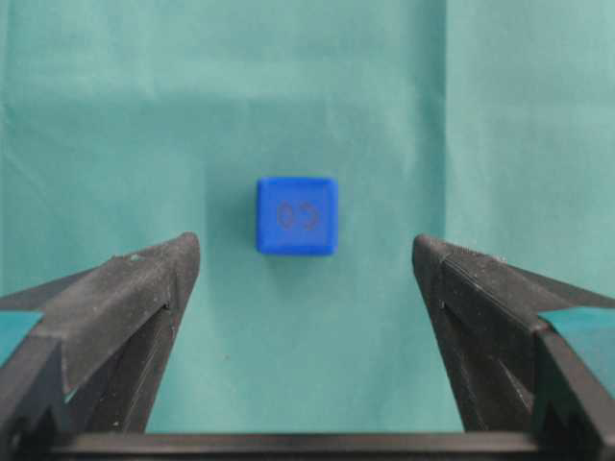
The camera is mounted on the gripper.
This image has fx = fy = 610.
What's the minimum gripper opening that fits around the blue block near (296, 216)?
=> 1.6 inches
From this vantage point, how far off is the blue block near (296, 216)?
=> 11.9 inches
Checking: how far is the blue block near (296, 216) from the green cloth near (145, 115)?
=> 4.3 inches
